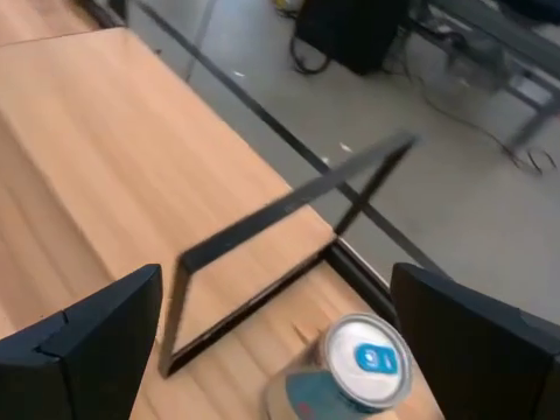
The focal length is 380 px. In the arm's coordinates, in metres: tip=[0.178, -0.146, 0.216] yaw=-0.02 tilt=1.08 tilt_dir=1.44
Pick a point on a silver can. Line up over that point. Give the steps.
Silver can: pixel (345, 380)
Where the gripper would land: below the picture
Offset right in the picture: about 0.065 m
Offset up in the picture: about 0.004 m
Picture right, in the arm's axes = (cos(yaw), sin(yaw)) = (cos(-0.02), sin(-0.02)) = (1.000, -0.020)
Picture up, in the arm's axes = (-sin(yaw), cos(yaw)) = (0.020, 1.000)
Move = offset right * picture right + offset up * picture up = 0.065 * (1.000, -0.020) + 0.004 * (0.020, 1.000) = (0.065, 0.003) m
Goal = tip + move = (0.178, -0.146) + (0.065, 0.003) = (0.243, -0.143) m
Length of the move = sqrt(0.065^2 + 0.003^2) = 0.065 m
Lined up to begin with (within 0.02 m)? 0.065 >= 0.02, so no
